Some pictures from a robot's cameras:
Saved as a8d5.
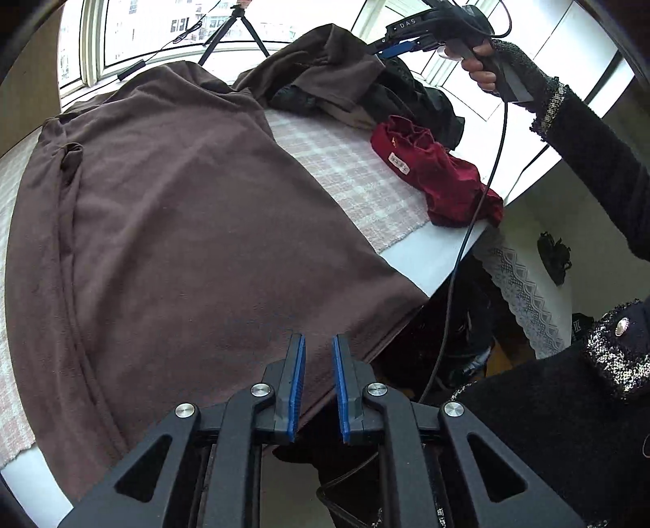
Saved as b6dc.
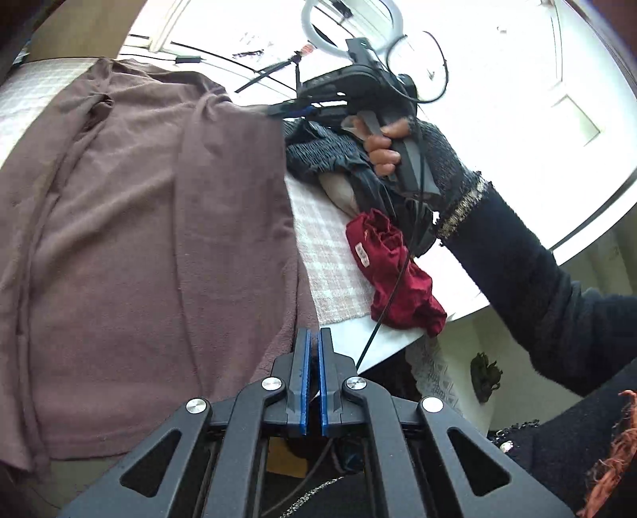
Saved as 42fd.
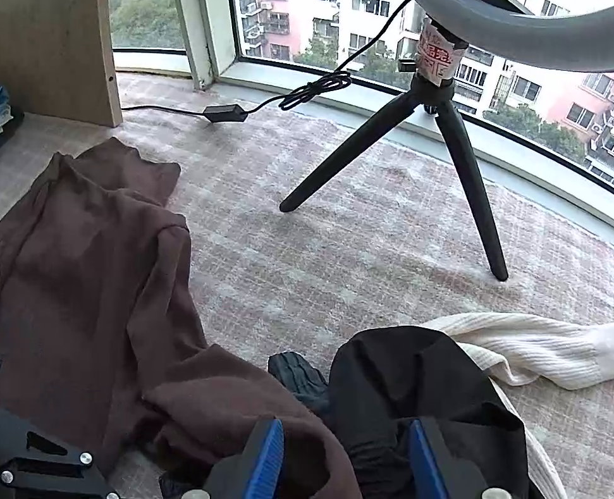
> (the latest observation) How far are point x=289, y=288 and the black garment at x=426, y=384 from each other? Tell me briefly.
Looks like 14.3 centimetres.
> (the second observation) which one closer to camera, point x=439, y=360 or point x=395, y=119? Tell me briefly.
That's point x=395, y=119.
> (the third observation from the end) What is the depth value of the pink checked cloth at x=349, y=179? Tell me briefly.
Its depth is about 28.2 centimetres.
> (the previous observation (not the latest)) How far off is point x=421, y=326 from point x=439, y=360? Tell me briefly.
Straight line: 51.1 centimetres.
